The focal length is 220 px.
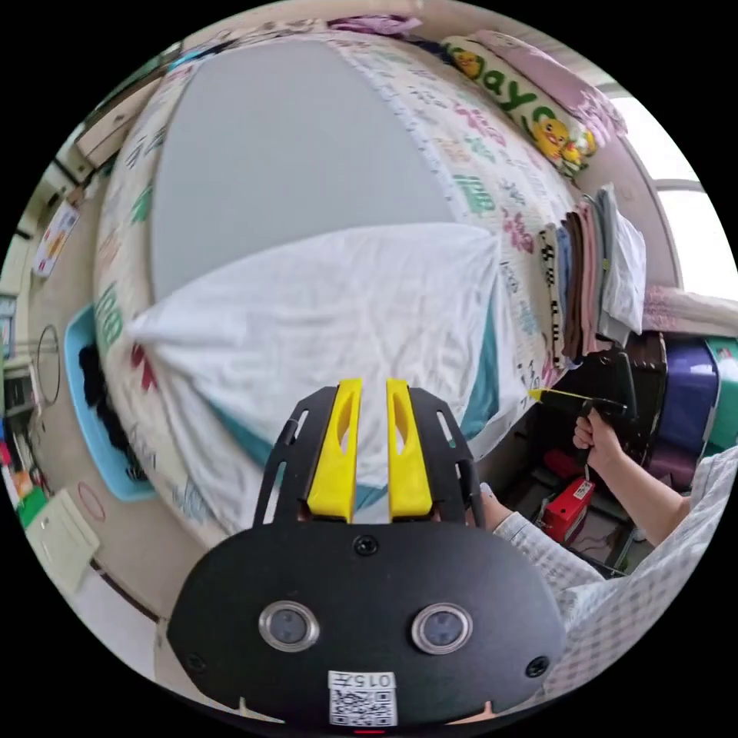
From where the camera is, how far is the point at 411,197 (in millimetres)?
237

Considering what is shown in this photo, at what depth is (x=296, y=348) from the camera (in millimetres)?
205

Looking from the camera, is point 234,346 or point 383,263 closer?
point 234,346

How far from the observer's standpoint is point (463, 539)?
45 millimetres

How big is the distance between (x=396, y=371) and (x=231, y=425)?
0.189 meters

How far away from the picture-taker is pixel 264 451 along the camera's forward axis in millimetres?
203

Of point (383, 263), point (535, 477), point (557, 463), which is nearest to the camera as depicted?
point (383, 263)

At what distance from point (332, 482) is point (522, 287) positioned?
464 millimetres

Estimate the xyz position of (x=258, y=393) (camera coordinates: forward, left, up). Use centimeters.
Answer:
(19.6, 11.2, -1.7)

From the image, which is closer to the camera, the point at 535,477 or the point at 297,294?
the point at 297,294

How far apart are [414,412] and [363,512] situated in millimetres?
228

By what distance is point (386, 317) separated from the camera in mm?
235

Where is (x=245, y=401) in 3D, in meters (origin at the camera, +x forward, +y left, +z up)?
(0.193, 0.126, -0.025)

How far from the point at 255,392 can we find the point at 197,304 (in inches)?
4.48

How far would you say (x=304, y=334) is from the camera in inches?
8.13

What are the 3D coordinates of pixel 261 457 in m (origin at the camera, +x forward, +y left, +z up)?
(0.203, 0.118, -0.087)

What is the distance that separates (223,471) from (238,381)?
106mm

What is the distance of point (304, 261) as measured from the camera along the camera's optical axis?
20.4cm

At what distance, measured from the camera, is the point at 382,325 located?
0.768 ft

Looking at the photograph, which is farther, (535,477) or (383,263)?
(535,477)

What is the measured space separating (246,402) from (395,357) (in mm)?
167

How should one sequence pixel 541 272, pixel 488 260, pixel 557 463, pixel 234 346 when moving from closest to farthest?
pixel 234 346 < pixel 488 260 < pixel 541 272 < pixel 557 463

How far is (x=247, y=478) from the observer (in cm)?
20.0
